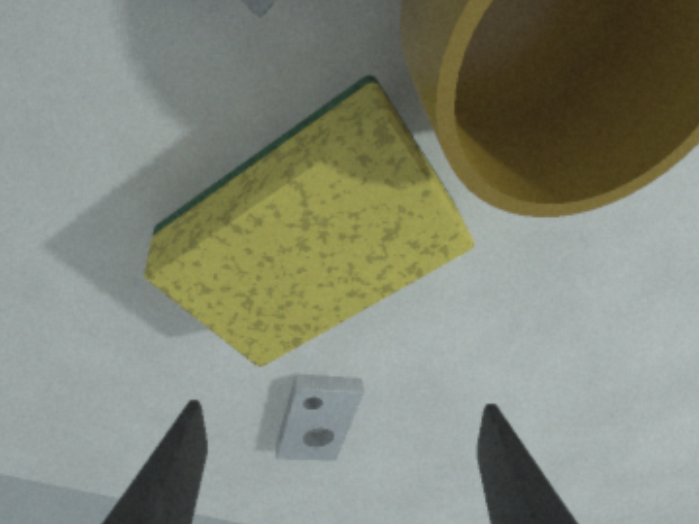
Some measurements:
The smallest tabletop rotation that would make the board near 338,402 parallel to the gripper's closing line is 77°.
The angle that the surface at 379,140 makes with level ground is 0°.
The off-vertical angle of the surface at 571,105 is 4°.
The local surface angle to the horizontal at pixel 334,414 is 0°.
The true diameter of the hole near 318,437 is 2 cm.
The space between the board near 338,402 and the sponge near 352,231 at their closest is 4 cm.
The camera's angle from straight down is 39°.
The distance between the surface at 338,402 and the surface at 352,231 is 13 cm.
